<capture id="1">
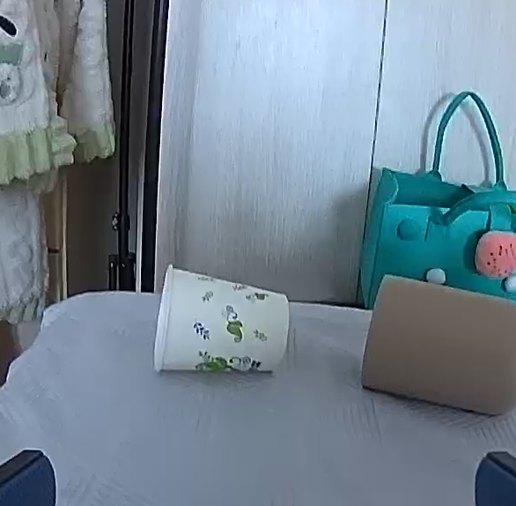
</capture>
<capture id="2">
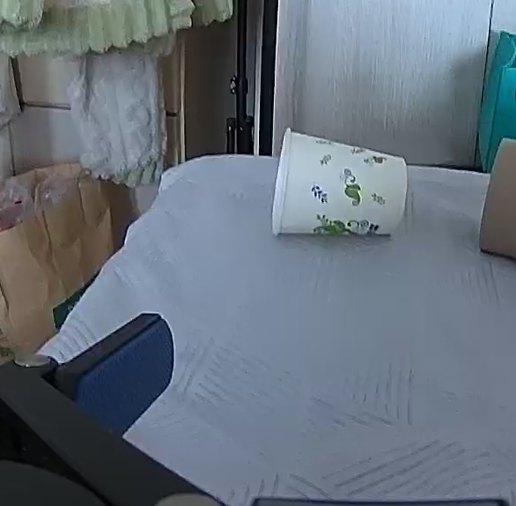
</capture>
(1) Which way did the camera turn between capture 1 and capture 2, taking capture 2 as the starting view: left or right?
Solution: right
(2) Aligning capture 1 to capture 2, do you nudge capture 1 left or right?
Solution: right
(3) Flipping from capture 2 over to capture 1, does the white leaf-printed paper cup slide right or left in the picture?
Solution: left
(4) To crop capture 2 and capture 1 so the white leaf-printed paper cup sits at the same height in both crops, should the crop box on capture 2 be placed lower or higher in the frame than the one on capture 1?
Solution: higher
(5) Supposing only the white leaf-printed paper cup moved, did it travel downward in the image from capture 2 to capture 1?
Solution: yes
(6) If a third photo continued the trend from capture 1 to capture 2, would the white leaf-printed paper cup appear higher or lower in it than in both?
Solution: higher
